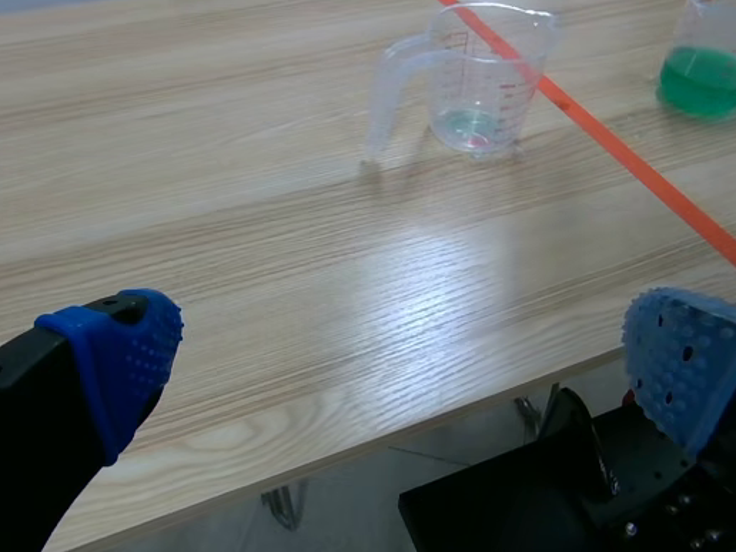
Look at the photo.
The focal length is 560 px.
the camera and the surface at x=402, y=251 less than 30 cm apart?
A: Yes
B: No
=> B
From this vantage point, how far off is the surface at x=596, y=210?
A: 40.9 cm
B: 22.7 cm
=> A
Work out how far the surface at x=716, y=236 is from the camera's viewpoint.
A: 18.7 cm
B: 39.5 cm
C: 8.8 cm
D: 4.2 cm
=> B
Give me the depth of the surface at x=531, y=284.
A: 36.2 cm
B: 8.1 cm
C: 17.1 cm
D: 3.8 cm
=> A
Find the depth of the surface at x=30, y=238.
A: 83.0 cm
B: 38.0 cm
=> B
